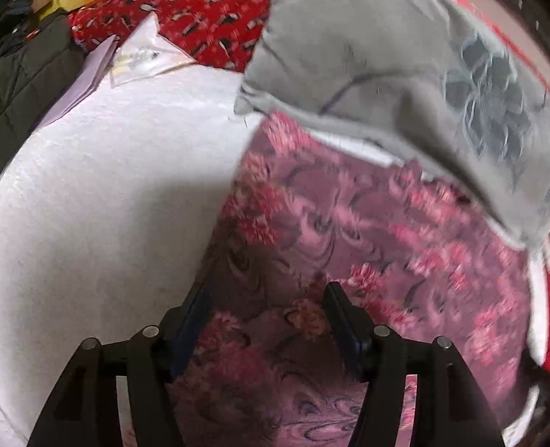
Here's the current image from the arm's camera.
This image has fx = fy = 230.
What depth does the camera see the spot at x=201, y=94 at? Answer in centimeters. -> 24.7 cm from the camera.
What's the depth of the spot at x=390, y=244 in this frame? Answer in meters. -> Somewhere near 0.135 m.
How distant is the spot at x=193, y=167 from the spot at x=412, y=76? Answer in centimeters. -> roughly 22.5 cm
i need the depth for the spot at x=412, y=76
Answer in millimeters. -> Somewhere near 155 mm.
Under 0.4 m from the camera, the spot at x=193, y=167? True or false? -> true
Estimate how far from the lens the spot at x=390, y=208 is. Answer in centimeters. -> That's 15.5 cm.
